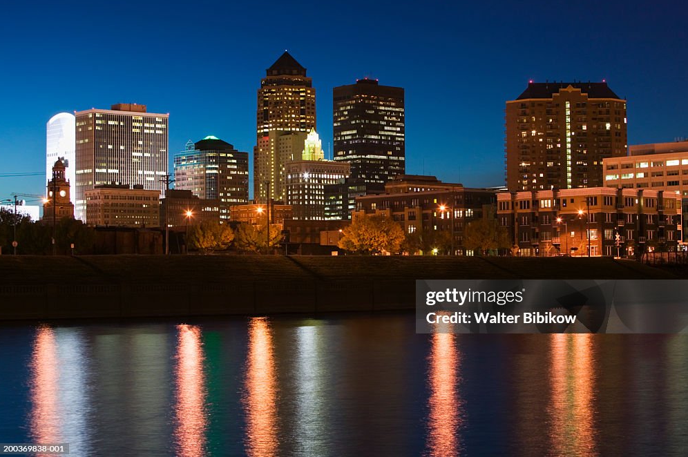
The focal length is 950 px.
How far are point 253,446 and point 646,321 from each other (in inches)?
1767

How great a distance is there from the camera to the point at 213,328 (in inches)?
2321

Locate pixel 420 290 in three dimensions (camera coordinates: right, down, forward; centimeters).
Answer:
(632, 512, 7898)

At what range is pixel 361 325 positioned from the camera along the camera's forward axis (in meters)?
61.2

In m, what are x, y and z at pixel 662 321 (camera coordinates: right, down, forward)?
(21.41, 6.25, 64.13)

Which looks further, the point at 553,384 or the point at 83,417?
the point at 553,384

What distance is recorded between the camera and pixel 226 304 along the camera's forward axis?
69902mm

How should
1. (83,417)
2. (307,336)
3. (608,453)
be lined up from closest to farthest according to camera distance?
(608,453), (83,417), (307,336)

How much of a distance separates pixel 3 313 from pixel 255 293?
17.7 meters

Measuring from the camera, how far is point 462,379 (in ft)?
121

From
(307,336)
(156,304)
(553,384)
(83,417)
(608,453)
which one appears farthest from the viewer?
(156,304)

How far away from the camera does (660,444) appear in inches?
990

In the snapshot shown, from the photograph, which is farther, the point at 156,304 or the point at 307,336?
the point at 156,304

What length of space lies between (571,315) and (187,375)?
127 feet

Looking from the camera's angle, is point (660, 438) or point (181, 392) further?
point (181, 392)

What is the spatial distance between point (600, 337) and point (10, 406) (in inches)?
1335

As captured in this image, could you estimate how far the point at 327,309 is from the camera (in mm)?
72756

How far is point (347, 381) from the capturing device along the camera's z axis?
120ft

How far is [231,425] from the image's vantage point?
2789 cm

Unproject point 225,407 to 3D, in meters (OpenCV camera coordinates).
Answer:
(-3.83, 5.79, 30.84)

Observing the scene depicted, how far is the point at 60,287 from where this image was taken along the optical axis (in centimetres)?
6575

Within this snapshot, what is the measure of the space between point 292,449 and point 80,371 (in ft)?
57.1

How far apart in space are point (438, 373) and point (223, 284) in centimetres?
3465
